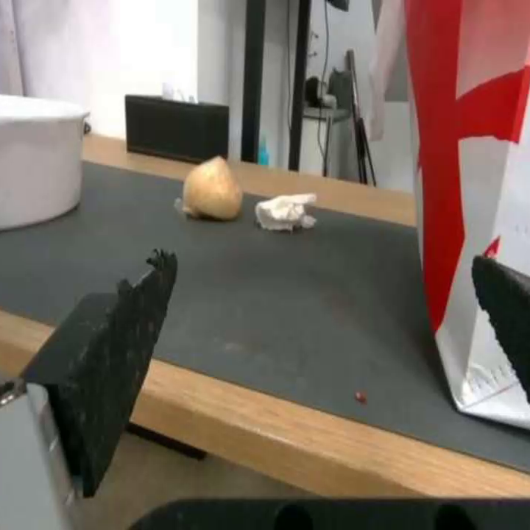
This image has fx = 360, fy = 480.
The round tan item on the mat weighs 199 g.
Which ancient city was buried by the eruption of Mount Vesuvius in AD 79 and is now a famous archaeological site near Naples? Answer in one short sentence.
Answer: The city was Pompeii.
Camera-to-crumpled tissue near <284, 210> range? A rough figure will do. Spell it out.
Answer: forty-eight centimetres
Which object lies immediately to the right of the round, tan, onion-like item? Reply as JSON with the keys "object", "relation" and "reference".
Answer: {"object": "crumpled white tissue", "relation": "next to", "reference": "round tan onion-like item"}
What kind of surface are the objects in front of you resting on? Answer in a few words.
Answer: A table with a dark mat
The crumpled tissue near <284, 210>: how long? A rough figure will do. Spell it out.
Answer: seven centimetres
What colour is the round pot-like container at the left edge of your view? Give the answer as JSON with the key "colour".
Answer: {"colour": "white"}
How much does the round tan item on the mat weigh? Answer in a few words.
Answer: 199 g
